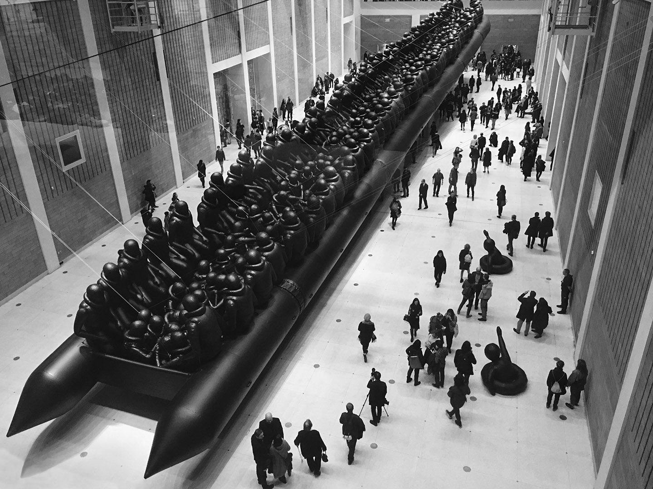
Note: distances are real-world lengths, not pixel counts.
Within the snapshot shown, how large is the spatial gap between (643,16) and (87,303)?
858 centimetres

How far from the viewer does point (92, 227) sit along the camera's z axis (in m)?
12.9

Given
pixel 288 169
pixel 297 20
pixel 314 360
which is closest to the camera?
pixel 314 360

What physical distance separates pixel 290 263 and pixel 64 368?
13.6ft

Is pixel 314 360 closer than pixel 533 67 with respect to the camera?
Yes

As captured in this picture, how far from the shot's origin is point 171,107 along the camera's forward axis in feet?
54.6

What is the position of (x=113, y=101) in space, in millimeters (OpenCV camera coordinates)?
(-5254, -3534, 13773)

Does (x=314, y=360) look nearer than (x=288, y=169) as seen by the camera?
Yes

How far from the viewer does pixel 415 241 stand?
1368cm

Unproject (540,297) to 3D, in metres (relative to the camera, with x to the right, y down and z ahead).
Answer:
(4.25, 1.05, 11.09)

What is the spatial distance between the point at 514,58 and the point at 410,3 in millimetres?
9640

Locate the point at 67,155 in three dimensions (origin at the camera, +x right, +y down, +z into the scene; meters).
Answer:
(-5.38, -1.85, 11.61)

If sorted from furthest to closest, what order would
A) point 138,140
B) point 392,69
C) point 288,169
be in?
1. point 392,69
2. point 138,140
3. point 288,169

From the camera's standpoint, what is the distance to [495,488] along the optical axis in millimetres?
7148

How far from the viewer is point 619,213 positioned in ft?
25.1

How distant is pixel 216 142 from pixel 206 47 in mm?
3126

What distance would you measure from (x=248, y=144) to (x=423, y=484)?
13.7 metres

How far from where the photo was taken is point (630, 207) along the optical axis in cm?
713

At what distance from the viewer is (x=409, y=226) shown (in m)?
14.5

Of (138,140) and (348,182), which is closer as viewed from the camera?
(348,182)

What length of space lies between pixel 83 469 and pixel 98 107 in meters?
5.67

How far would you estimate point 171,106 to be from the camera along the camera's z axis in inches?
653

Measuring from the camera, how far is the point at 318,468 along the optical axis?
740cm
